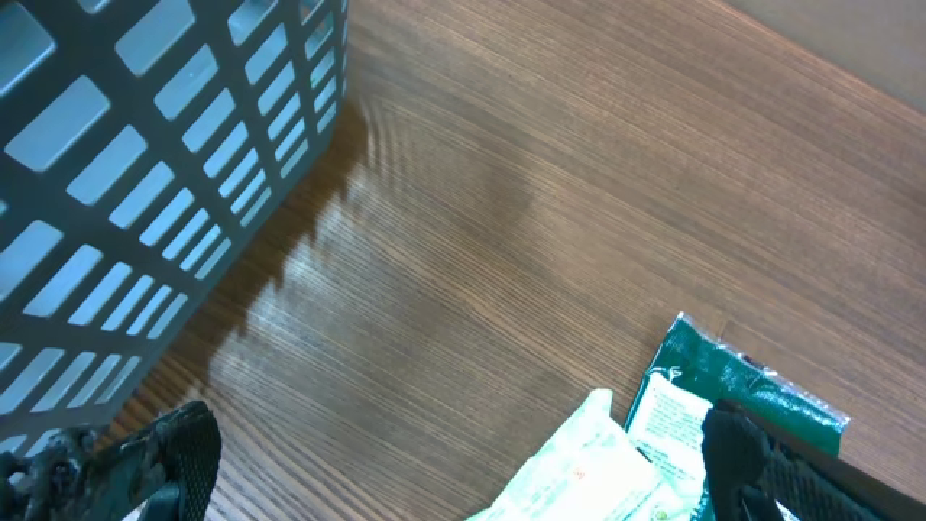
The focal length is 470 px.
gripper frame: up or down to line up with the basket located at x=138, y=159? up
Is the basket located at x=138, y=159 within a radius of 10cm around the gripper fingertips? no
